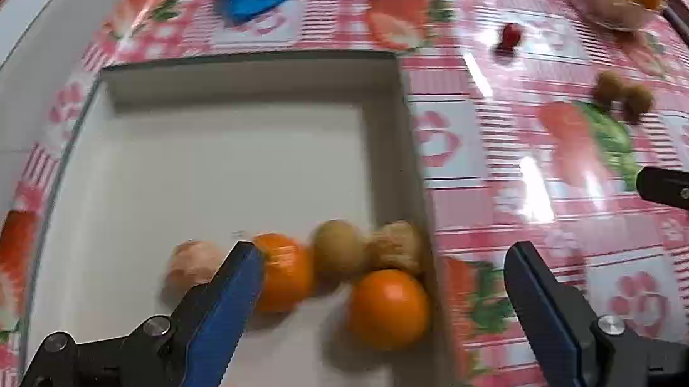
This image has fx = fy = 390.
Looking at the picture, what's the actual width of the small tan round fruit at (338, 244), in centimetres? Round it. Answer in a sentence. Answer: The small tan round fruit at (338, 244) is roughly 2 cm across.
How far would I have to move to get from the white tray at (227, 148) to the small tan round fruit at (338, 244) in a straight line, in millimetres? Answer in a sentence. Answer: The white tray at (227, 148) and the small tan round fruit at (338, 244) sit about 101 mm from each other.
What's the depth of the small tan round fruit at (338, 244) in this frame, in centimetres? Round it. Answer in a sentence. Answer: The camera is separated from the small tan round fruit at (338, 244) by 17 cm.
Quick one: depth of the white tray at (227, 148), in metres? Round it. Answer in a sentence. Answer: In camera coordinates, the white tray at (227, 148) has a depth of 0.22 m.
